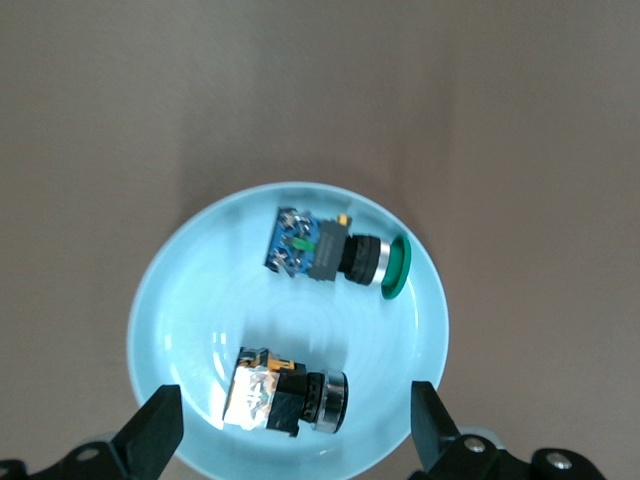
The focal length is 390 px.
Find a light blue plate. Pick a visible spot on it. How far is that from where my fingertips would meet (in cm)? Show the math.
Where the fingertips would meet: pixel (298, 390), depth ≈ 16.4 cm
Light blue plate: pixel (210, 300), depth ≈ 23.0 cm
Ahead = object depth - fingertip depth = 23.0 - 16.4 = 6.6 cm
Right of the fingertips ≈ -5.7 cm
Down from the fingertips ≈ -2.9 cm
Total distance = √(ahead² + right² + down²) = √(6.6² + (-5.7)² + (-2.9)²) = 9.2 cm
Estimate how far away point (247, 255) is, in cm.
23.0
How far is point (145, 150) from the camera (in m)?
0.218
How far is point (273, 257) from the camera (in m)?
0.208
